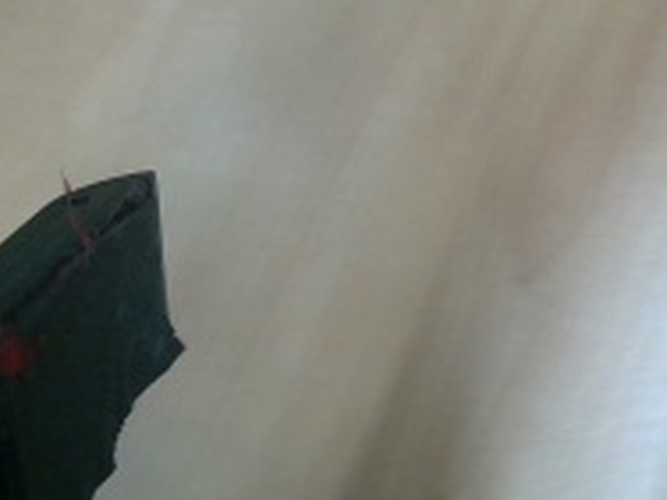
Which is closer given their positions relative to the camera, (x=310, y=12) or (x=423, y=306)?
(x=423, y=306)

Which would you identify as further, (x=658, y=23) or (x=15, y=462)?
(x=658, y=23)

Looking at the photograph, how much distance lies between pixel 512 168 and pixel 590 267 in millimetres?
34

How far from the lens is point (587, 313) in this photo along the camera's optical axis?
0.635 feet

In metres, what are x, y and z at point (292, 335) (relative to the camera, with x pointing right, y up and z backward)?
(-0.010, -0.021, -0.197)

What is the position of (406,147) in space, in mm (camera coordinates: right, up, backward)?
(20, 28, -210)

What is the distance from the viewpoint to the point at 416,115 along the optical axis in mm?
213

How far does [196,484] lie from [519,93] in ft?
0.43

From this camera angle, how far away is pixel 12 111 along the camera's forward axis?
22.0cm

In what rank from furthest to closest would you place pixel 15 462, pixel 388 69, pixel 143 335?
pixel 388 69
pixel 143 335
pixel 15 462

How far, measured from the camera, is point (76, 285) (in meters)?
0.08

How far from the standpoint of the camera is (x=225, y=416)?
19.2 centimetres

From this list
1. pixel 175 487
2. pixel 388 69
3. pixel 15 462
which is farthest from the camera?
pixel 388 69

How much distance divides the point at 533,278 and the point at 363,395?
5.3 centimetres

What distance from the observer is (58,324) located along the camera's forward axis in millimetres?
75

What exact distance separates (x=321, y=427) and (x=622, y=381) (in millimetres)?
75

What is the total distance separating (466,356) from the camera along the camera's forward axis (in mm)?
192

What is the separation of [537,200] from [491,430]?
0.06m

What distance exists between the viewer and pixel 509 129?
0.689 ft

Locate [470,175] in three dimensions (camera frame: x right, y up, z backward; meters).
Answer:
(0.037, 0.020, -0.207)

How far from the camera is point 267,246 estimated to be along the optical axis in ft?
0.67

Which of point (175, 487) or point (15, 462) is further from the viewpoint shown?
point (175, 487)
